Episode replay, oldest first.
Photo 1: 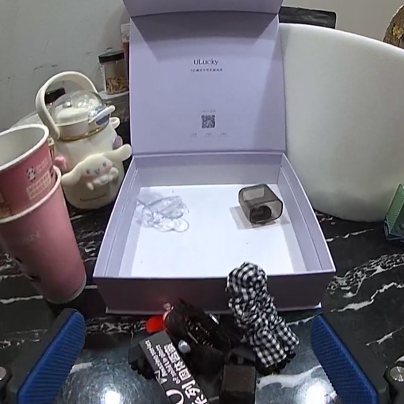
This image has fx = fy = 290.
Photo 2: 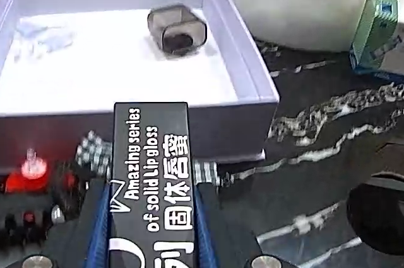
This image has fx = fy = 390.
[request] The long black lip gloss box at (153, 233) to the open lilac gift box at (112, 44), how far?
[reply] 12 in
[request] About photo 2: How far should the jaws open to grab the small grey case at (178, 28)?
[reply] 2 in
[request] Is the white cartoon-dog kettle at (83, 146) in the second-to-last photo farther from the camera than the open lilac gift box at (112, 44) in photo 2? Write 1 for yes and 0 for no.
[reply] 0
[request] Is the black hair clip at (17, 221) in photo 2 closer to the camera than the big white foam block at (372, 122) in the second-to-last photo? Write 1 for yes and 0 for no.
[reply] 1
